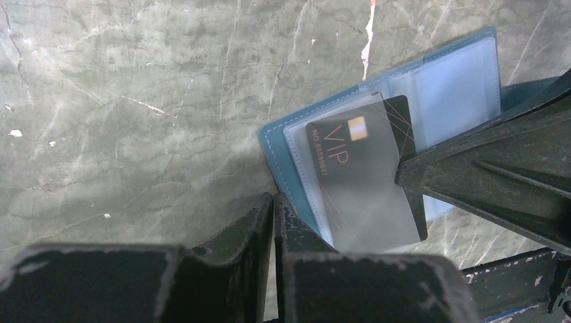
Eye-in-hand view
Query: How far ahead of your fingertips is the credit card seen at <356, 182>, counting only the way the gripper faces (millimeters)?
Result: 13 mm.
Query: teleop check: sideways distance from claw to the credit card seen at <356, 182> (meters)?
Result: Right 0.046 m.
